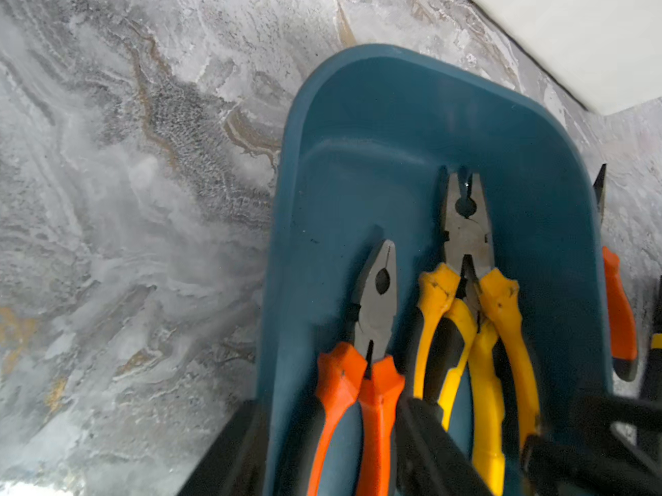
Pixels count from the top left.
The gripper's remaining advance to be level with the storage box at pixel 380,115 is 129 millimeters.
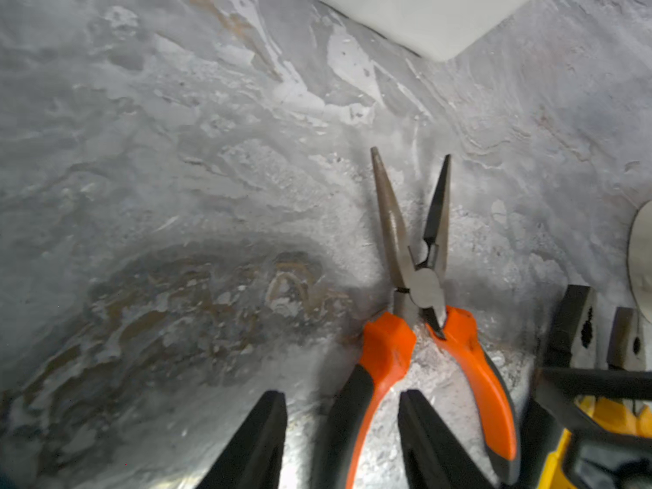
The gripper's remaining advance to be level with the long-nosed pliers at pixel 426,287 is 40 millimeters.
